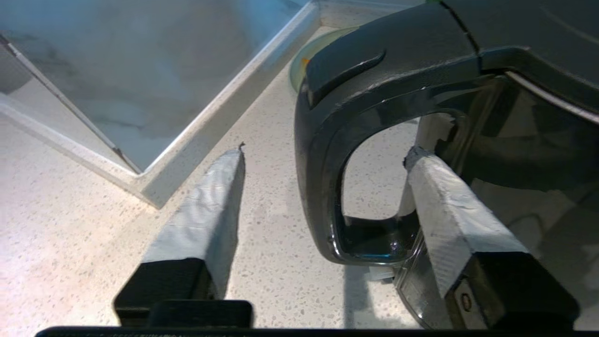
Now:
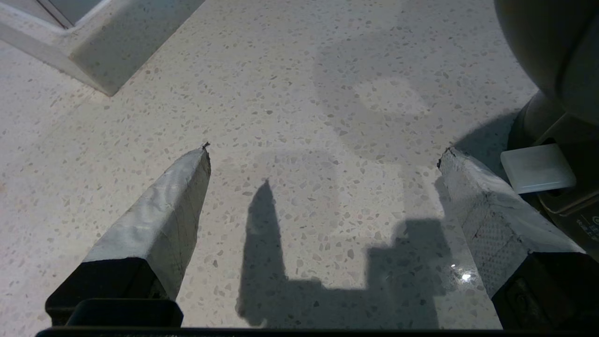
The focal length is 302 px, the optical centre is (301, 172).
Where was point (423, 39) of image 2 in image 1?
[352, 174]
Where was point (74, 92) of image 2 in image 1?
[135, 205]
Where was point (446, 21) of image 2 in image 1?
[366, 162]
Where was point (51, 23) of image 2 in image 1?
[130, 170]
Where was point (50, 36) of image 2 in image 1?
[128, 178]
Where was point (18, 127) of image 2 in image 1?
[98, 230]
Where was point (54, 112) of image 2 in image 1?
[122, 219]
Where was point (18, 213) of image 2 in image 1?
[103, 289]
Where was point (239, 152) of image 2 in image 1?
[240, 249]
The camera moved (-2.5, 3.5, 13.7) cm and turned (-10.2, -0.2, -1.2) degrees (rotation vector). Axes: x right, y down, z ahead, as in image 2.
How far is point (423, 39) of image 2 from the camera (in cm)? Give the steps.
In image 1: (352, 174)
Lens distortion: small
With the camera's turn undone = (352, 174) rotated by (10.2, 0.2, 1.2) degrees = (354, 121)
Shift in y = 121 − 39 = 82 px
Pixels from centre = 121 − 172 = -51 px
Depth = (focal length × move down − pixels from centre × move ahead) / shift = (302 × 3.5 − (-51) × 13.7) / 82 = (1057 − (-698.7)) / 82 = 1755.7 / 82 = 21.4 cm
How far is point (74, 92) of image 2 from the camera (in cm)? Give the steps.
In image 1: (135, 205)
Lens distortion: small
With the camera's turn undone = (135, 205) rotated by (10.2, 0.2, 1.2) degrees = (137, 148)
Shift in x = 137 − 74 = 63 px
Pixels from centre = 137 − 301 = -164 px
Depth = (focal length × move right − pixels from centre × move ahead) / shift = (302 × (-2.5) − (-164) × 13.7) / 63 = (-755 − (-2246.8)) / 63 = 1491.8 / 63 = 23.7 cm
